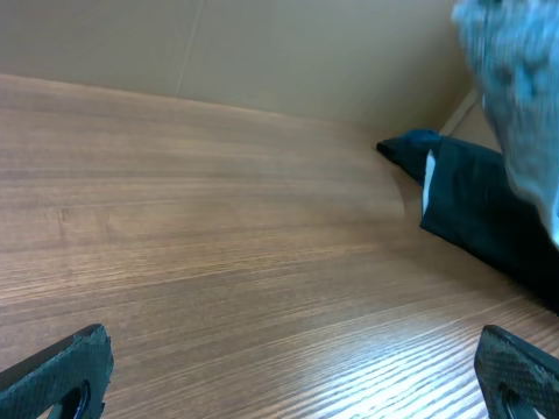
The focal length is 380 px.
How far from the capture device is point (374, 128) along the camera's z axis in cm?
89.3

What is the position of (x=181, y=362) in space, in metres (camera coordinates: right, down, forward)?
(-0.069, 0.109, 0.271)

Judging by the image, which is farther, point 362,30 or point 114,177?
point 362,30

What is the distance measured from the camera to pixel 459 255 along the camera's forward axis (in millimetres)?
543

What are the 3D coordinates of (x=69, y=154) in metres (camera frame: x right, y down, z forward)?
(-0.225, -0.060, 0.416)

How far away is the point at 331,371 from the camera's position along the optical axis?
0.307 m

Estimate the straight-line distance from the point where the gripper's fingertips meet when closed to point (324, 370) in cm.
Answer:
23.3

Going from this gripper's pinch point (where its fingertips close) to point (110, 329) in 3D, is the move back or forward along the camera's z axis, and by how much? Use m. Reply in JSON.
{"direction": "forward", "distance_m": 0.177}

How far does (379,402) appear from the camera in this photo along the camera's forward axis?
29.9cm

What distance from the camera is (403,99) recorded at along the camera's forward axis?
885 millimetres

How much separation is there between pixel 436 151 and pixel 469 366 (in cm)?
43.9

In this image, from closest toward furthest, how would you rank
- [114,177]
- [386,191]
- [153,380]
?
1. [153,380]
2. [114,177]
3. [386,191]

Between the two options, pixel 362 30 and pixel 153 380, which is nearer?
pixel 153 380

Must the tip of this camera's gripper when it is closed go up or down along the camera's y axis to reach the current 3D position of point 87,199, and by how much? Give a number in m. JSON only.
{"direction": "up", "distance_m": 0.043}

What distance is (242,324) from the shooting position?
0.315 meters

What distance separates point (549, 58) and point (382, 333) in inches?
11.82

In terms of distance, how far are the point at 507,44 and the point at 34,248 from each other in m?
0.457

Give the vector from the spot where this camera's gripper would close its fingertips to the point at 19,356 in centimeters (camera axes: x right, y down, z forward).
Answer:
(-16.4, 5.7, 14.4)

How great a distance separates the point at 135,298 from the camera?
30.0cm

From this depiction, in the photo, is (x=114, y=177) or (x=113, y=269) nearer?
(x=113, y=269)

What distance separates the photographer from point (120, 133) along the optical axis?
0.483 metres

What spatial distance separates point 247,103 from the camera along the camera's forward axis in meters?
0.697

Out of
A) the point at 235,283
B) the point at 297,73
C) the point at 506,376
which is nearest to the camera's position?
the point at 506,376

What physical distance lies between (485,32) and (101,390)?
1.407ft

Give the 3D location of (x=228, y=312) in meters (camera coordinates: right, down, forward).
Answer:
(-0.042, 0.087, 0.320)

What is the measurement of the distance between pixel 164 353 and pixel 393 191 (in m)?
0.482

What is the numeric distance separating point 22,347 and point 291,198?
1.083 feet
